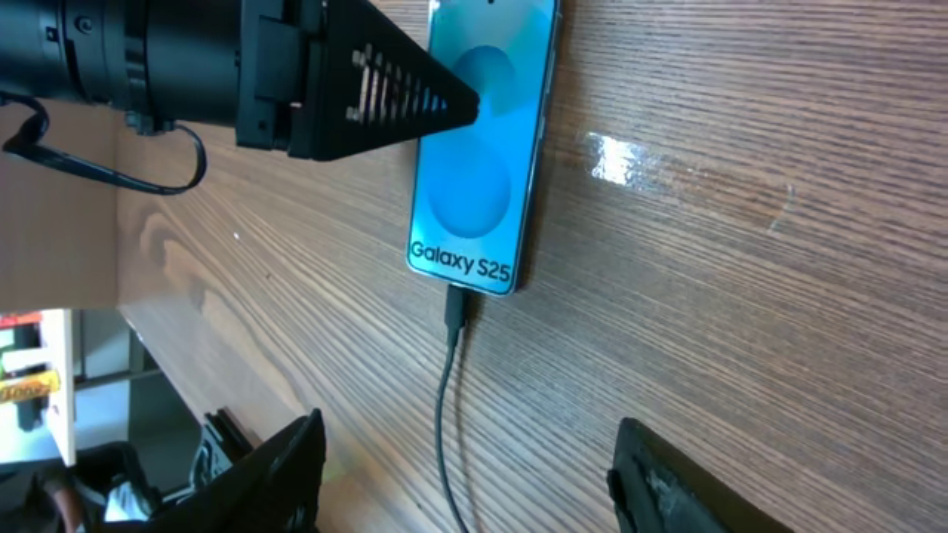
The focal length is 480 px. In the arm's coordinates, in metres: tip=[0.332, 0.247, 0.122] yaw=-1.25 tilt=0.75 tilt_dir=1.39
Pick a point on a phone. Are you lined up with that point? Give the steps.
Phone: at (492, 42)
Going straight down, the gripper lands at: (673, 327)
Error right in the image ≈ -0.085 m
Error up in the image ≈ 0.128 m
Image right, in the arm's axes = (cos(yaw), sin(yaw)) = (cos(-1.25), sin(-1.25)) = (0.315, -0.949)
Image up, in the arm's axes = (-sin(yaw), cos(yaw)) = (0.949, 0.315)
Move = error right * image right + error up * image up = -0.085 * (0.315, -0.949) + 0.128 * (0.949, 0.315) = (0.095, 0.121) m
Target = tip + move = (0.332, 0.247) + (0.095, 0.121) = (0.427, 0.368) m
Length of the move = sqrt(0.095^2 + 0.121^2) = 0.154 m
Lined up (within 0.02 m)? 0.154 >= 0.02, so no
